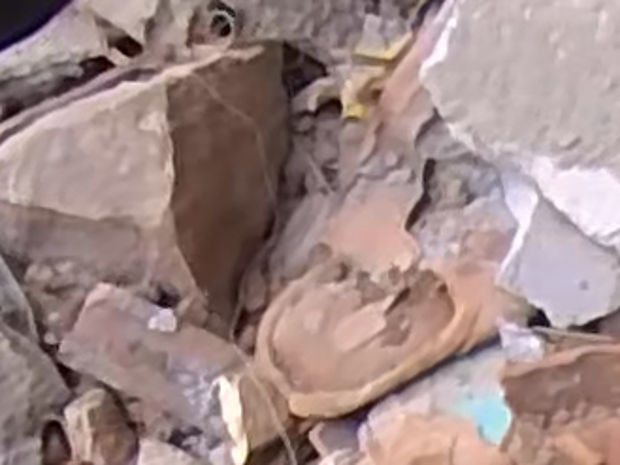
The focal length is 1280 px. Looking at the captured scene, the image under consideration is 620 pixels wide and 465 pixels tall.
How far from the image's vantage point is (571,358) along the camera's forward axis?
689mm

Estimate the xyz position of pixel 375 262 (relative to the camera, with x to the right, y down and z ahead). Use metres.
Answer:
(0.040, 0.018, 0.781)

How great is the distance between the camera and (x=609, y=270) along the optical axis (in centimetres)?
71.6

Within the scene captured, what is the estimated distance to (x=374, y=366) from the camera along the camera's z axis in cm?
75.4

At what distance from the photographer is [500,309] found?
73.3cm

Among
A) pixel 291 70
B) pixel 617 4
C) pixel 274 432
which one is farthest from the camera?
pixel 291 70

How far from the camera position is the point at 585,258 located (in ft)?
2.352

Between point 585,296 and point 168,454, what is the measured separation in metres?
0.263

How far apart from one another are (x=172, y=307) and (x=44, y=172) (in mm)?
113

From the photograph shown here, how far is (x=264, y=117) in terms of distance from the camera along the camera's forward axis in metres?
0.795

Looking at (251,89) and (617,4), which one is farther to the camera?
(251,89)

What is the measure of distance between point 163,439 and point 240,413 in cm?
5.0

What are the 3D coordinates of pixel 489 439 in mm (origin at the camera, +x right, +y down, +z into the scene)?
(101, 117, 715)

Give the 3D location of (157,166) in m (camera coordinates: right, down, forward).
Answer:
(-0.084, -0.036, 0.723)

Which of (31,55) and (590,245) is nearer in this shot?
(590,245)

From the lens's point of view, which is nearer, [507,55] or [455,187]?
[507,55]

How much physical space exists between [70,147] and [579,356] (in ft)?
1.001

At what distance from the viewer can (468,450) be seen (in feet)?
2.341

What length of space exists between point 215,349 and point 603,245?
0.790ft

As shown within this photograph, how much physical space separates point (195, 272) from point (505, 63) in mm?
223

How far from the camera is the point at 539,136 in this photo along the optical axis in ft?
2.353

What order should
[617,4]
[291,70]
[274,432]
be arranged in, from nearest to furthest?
1. [617,4]
2. [274,432]
3. [291,70]

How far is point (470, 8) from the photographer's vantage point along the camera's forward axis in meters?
0.735
